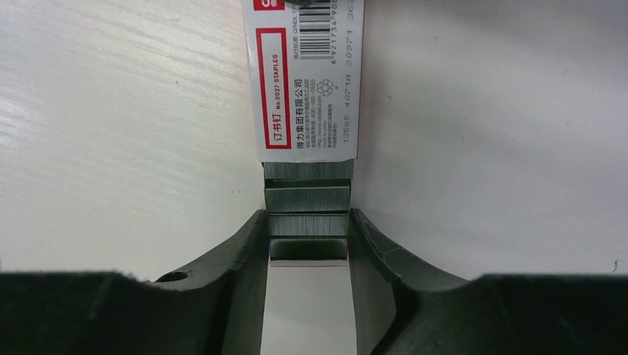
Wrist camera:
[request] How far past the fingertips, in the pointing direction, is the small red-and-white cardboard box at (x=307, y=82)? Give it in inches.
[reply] 0.6 in
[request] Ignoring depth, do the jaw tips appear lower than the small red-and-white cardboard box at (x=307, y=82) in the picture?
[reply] yes
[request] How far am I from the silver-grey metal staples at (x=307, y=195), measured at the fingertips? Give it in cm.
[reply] 1.8 cm
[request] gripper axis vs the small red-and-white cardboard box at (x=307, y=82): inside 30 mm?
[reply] no
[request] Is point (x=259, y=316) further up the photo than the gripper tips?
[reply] no
